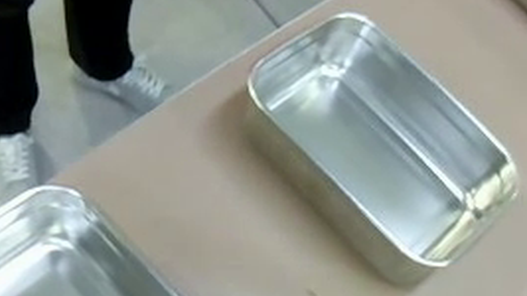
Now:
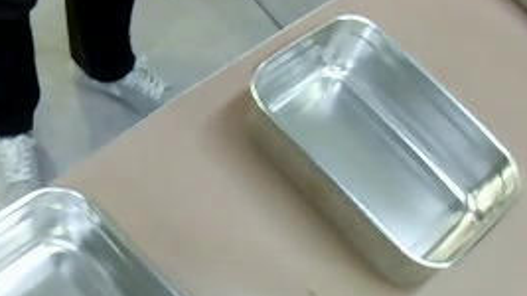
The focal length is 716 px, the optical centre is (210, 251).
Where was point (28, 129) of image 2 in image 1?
[26, 128]
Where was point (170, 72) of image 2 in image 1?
[169, 70]
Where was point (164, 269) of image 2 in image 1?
[162, 267]
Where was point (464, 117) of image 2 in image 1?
[462, 115]
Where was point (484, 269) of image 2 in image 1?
[482, 268]
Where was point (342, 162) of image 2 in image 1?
[340, 161]
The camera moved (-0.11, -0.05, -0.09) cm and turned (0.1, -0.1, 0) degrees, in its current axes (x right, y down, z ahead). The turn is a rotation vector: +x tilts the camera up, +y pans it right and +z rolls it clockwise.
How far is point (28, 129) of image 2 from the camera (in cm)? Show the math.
In image 1: (26, 128)
Lens distortion: too large to triangulate
Estimated depth: about 140.4 cm
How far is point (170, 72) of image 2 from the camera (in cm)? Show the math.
In image 1: (169, 70)
Lens distortion: small
With the camera's turn undone = (169, 70) rotated by (-0.1, 0.1, 0) degrees = (170, 71)
Parallax in y = 71 - 72 = -1 px, too small to triangulate
Estimated depth: about 163.3 cm
